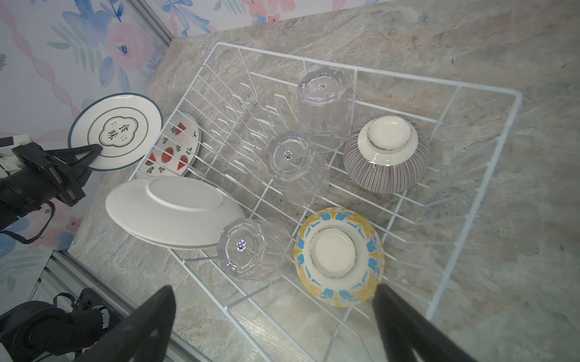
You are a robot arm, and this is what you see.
fingertips to the yellow-blue floral bowl at <339, 255> under 14 inches? Answer yes or no.

yes

